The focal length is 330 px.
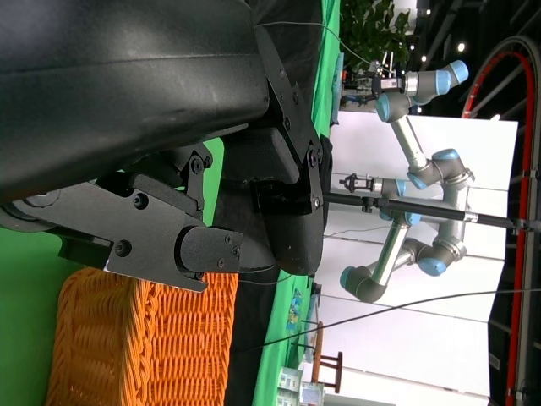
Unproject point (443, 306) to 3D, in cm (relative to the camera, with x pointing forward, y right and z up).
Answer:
(202.4, 103.1, -63.1)

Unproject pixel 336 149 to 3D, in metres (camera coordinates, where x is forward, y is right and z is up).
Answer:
(2.151, 0.390, 0.353)

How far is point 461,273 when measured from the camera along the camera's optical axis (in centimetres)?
199.4

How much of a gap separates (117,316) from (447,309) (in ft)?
7.31

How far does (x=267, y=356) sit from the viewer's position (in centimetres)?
84.9

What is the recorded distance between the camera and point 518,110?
392.2 cm

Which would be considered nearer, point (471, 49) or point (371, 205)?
point (371, 205)

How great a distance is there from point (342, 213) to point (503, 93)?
11.564 feet

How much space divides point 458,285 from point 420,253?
47.9cm

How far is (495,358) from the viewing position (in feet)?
13.68

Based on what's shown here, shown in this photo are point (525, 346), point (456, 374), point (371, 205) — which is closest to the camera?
point (371, 205)

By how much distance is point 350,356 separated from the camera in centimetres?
209.0

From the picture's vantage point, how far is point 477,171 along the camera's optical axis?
1.97m

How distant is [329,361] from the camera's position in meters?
1.18

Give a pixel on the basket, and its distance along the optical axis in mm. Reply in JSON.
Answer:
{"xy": [143, 337], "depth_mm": 193}

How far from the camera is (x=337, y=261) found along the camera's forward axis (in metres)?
2.11

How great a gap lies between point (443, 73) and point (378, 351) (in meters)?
1.67

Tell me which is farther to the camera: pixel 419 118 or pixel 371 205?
pixel 419 118
